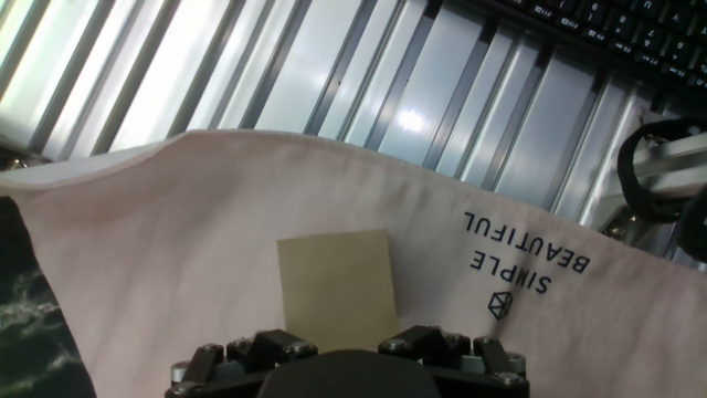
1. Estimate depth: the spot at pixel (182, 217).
~0.319 meters
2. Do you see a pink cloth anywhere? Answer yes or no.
Yes
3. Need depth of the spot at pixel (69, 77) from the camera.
~0.329 meters
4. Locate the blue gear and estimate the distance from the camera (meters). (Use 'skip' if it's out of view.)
skip
